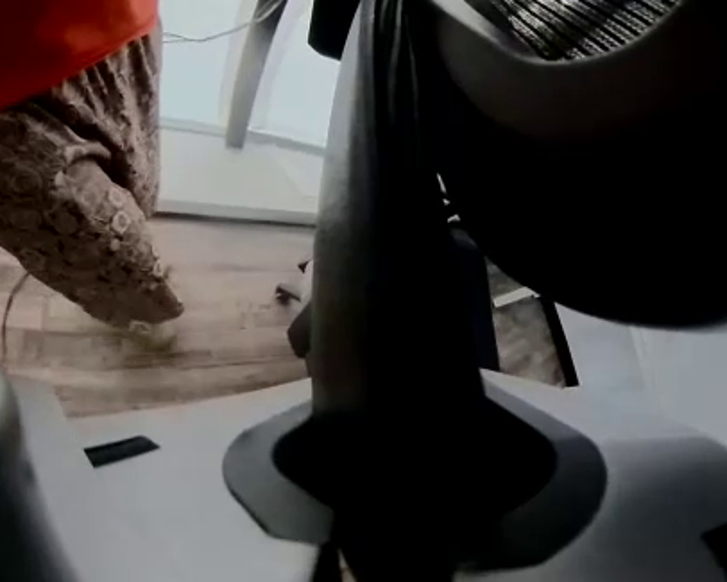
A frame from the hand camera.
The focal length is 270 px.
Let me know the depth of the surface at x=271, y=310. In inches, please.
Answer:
39.9in from the camera.
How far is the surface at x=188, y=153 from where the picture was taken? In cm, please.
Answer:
Around 85.2cm.
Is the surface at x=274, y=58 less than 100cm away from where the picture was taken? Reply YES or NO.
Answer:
YES
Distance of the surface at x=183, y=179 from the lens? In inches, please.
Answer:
About 33.0in from the camera.
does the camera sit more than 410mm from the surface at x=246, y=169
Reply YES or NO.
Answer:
YES
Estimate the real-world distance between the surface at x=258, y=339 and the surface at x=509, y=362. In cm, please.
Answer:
Somewhere around 141.9cm.
